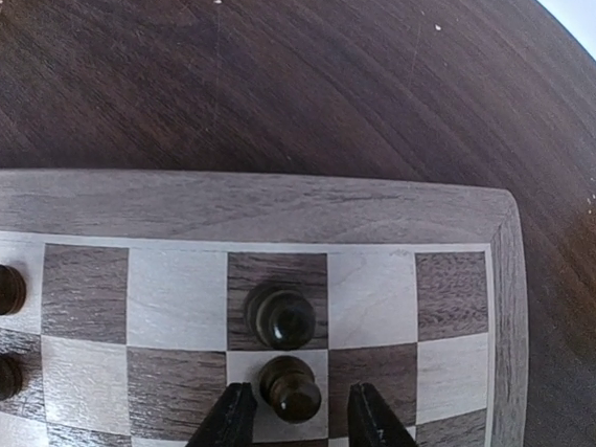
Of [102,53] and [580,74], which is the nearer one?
[102,53]

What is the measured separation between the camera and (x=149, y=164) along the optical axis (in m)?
0.130

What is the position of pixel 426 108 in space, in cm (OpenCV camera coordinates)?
(6.2, -5.5, 15.7)

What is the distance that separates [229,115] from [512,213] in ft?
0.403

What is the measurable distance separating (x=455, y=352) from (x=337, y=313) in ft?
0.151

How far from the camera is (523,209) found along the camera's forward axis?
0.156m

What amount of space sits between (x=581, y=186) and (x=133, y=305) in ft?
0.791

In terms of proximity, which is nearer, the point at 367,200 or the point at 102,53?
the point at 367,200

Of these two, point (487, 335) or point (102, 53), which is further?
point (102, 53)

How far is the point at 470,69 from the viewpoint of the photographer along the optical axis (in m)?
0.170

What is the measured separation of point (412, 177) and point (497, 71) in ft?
0.332

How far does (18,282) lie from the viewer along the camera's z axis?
87mm

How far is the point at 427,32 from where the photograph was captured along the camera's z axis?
0.170 meters

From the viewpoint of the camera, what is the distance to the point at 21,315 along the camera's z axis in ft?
0.289

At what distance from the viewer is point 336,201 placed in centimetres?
11.4

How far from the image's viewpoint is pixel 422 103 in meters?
0.158

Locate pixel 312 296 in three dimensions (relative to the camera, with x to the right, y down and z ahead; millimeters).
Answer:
(4, 22, 106)
